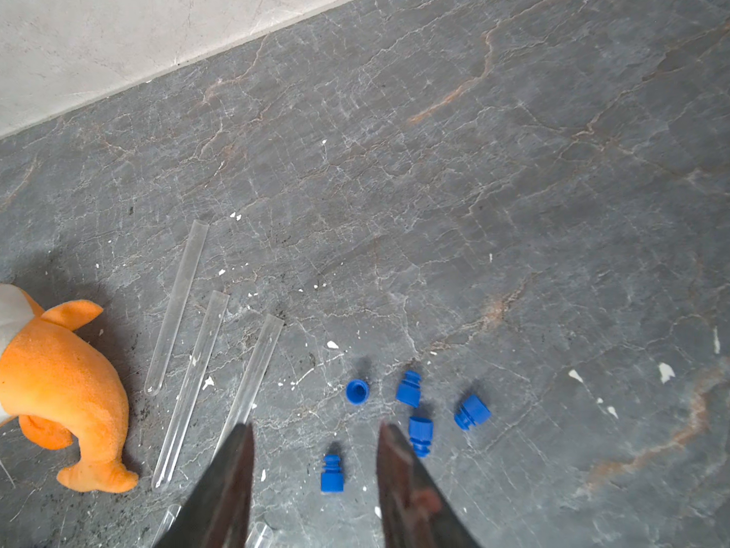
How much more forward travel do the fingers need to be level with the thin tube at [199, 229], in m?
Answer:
0.240m
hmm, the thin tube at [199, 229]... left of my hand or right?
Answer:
left
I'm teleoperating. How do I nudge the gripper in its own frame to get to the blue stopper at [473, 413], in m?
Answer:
right 0.097m, then down 0.098m, then forward 0.086m
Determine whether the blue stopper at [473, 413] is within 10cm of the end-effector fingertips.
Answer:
no
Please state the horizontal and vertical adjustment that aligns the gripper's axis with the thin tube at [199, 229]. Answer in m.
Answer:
left 0.119m, then down 0.049m
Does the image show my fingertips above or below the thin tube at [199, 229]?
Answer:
below
